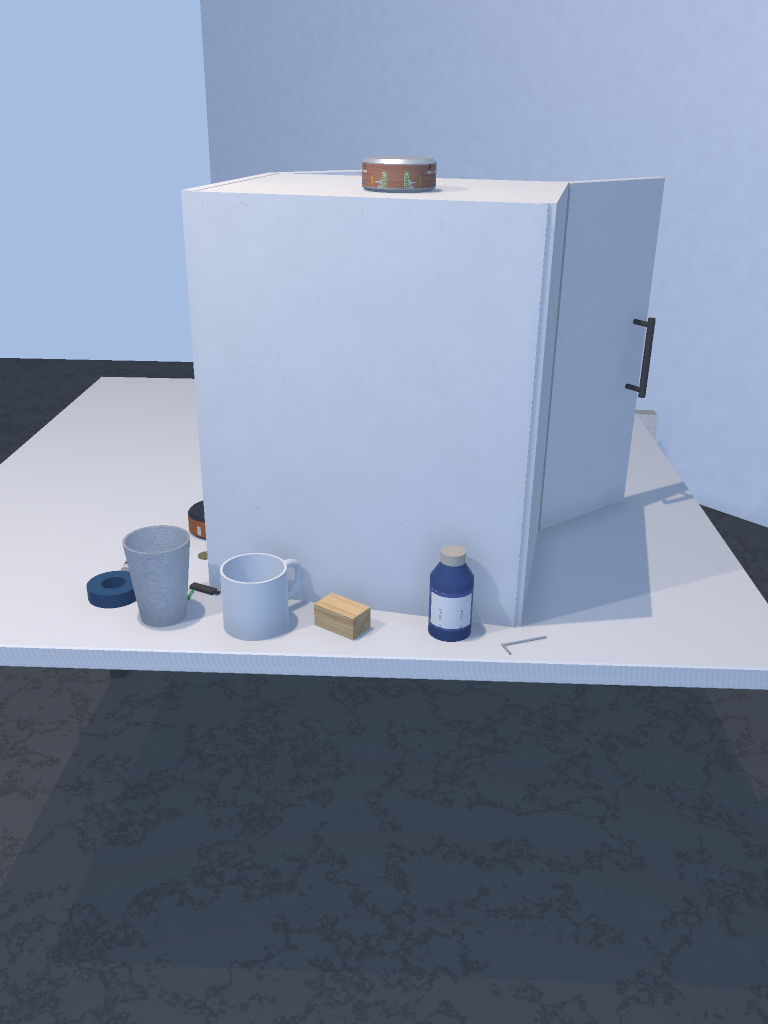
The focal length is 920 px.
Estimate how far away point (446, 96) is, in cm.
422.9
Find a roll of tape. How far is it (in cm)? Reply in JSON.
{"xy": [111, 590], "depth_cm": 118.0}
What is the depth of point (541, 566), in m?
1.30
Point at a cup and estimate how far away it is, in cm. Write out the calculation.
Position in the image: (159, 572)
Edges: (156, 525), (156, 626)
Span in the image = 626 − 525 = 101 px
Actual span ≈ 12.5 cm
Distance from the camera = focal length × actual span ÷ span in the image = 920 × 12.5 ÷ 101 = 113.9 cm
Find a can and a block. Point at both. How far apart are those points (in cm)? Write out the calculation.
Can: pixel (399, 174), depth ≈ 101.7 cm
Block: pixel (342, 616), depth ≈ 111.0 cm
Offset across the image ≈ 50.2 cm
Depth offset = 111.0 − 101.7 = 9.3 cm
Distance = √(offset across the image² + depth offset²) = √(50.2² + 9.3²) = 51.1 cm
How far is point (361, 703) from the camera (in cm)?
250.9
